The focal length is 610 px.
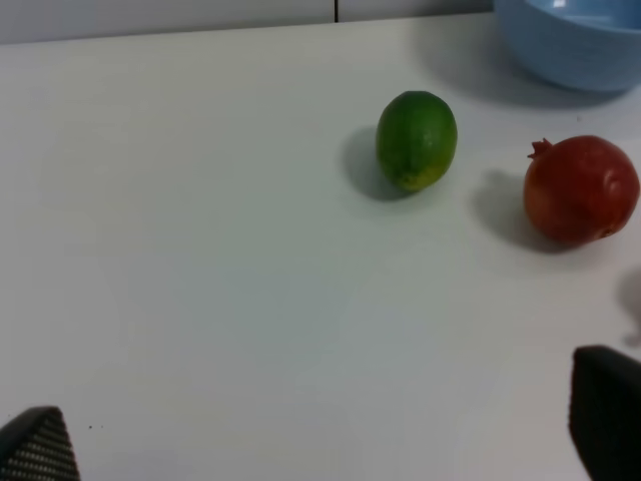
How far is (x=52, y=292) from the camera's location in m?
0.428

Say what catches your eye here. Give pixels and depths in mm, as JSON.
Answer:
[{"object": "dark-red pomegranate", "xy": [581, 189], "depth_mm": 395}]

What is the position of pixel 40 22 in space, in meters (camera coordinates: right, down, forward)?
(-0.282, -0.217, 0.623)

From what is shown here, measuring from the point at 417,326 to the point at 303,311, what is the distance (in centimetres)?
7.6

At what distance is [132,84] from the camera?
0.587 metres

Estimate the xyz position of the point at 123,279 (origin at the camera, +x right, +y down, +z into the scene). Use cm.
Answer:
(-13.9, 3.0, 43.5)

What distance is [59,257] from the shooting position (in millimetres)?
449

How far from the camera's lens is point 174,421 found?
0.365 metres

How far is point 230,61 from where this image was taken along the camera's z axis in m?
0.608

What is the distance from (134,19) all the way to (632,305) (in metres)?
0.529

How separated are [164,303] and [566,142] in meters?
0.296

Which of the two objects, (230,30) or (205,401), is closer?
(205,401)

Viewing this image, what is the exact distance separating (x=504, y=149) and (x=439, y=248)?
126 mm

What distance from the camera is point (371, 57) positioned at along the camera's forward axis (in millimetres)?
608

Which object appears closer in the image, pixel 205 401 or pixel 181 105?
pixel 205 401

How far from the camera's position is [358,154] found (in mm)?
516

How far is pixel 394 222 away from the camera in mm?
464
